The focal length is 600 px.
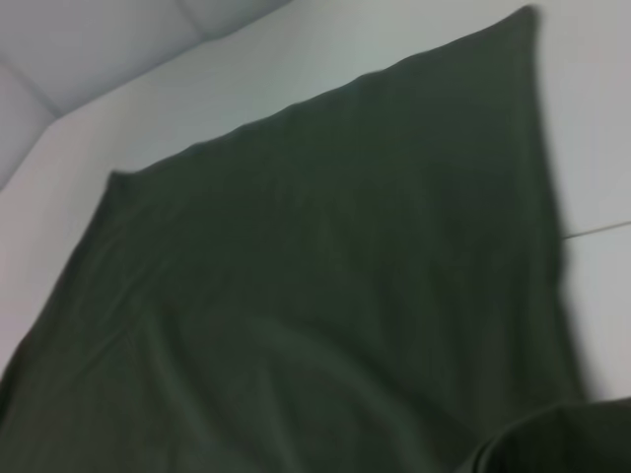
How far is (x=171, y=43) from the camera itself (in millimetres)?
950

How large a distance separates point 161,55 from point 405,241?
2.348 feet

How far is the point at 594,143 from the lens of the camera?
37.6 cm

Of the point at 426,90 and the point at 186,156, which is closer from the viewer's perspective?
the point at 426,90

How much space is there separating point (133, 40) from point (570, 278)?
84.2 cm

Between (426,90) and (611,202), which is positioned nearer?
(611,202)

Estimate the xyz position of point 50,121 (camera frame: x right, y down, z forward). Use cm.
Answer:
(-49.8, -21.6, 111.1)

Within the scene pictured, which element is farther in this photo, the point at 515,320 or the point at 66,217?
the point at 66,217

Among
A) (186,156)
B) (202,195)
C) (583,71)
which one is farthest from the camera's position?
(186,156)

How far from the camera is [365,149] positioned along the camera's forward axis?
19.91 inches

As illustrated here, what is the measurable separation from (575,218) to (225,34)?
2.322 ft

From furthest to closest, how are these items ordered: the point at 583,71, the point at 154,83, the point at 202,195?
the point at 154,83 → the point at 202,195 → the point at 583,71

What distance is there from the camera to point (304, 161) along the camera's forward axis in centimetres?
54.8

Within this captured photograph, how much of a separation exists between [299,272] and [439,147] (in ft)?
0.47

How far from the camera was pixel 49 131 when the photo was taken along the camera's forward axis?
1084 millimetres

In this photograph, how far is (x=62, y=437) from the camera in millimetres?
462

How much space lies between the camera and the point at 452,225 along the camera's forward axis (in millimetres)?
391

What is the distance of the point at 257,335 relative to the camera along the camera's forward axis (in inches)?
16.53

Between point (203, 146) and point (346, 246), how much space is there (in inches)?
12.62

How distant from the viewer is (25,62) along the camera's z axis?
3.408 feet

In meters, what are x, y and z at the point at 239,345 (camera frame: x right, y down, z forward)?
(-0.058, 0.076, 0.425)

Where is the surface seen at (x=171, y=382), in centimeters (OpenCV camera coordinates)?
(-10.9, 10.5, 43.6)

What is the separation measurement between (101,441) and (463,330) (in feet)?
0.90
